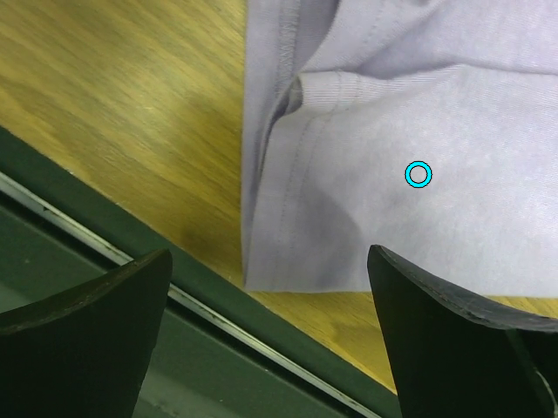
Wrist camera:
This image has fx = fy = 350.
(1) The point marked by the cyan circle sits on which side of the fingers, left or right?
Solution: right
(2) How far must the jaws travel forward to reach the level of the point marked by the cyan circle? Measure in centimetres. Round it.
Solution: 3cm
